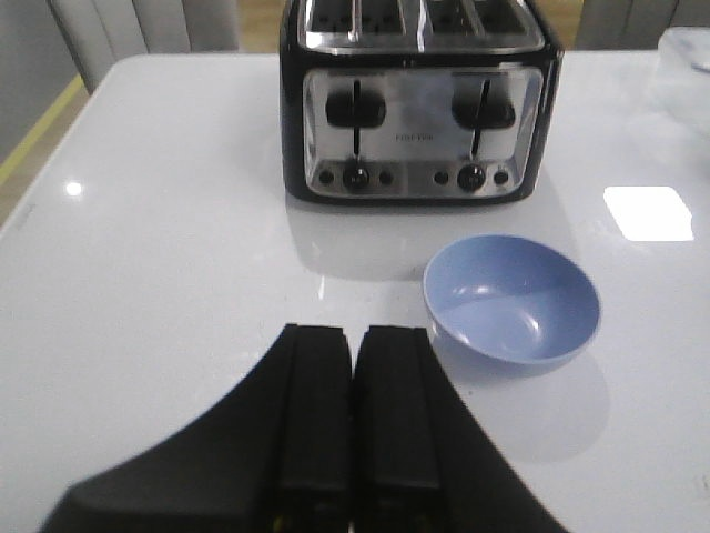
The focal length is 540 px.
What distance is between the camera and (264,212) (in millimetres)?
575

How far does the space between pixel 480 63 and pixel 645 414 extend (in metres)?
0.306

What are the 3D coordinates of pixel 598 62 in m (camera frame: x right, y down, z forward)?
(0.366, -0.270, 0.827)

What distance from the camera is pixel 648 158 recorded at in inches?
25.50

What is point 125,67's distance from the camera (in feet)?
2.680

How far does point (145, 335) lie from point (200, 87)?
438 millimetres

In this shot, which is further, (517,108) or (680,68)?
(680,68)

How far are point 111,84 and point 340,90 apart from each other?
1.480ft

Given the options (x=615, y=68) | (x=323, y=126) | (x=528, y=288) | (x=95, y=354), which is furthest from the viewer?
(x=615, y=68)

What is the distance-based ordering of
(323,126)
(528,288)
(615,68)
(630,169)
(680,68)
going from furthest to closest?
(615,68)
(680,68)
(630,169)
(323,126)
(528,288)

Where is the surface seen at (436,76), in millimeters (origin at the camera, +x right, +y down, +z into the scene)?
(70, -143, 472)

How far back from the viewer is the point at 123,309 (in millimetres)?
476

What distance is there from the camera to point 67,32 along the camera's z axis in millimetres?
1302

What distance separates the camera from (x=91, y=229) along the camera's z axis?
1.808 feet

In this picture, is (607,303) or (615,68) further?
(615,68)

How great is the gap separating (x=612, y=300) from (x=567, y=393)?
115 mm

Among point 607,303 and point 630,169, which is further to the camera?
point 630,169

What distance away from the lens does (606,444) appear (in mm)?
390

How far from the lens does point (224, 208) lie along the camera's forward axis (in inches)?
22.77

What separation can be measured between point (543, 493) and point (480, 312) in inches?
5.93

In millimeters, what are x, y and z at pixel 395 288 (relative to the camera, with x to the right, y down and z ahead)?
(36, 42, 498)

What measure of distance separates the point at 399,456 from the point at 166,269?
18.60 inches

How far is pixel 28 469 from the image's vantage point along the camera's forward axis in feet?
1.225
